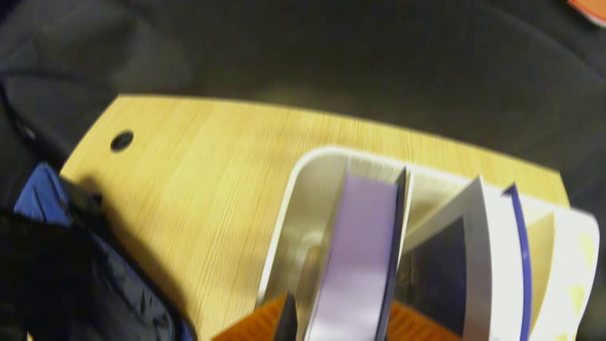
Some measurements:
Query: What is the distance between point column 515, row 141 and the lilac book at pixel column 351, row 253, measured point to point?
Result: approx 487 millimetres
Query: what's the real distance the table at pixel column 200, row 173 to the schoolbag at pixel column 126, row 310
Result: My estimate is 259 millimetres.
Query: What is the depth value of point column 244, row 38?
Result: About 318 millimetres.
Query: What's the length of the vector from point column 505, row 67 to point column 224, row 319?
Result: Close to 522 millimetres.
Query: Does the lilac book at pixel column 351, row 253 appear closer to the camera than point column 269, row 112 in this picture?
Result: Yes
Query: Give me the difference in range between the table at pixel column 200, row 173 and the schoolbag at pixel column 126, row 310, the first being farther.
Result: It's 154 millimetres farther away.
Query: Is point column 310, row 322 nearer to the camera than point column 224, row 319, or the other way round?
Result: That's point column 310, row 322.
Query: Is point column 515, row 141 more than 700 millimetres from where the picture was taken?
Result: No
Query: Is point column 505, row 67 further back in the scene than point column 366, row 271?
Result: Yes
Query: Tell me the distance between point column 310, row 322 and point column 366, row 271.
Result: ~35 millimetres
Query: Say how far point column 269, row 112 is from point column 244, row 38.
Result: ~175 millimetres
